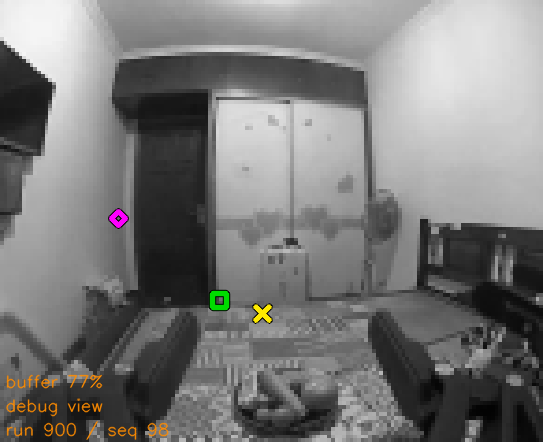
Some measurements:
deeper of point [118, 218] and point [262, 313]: point [118, 218]
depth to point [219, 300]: 2.3 m
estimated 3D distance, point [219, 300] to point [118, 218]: 1.4 m
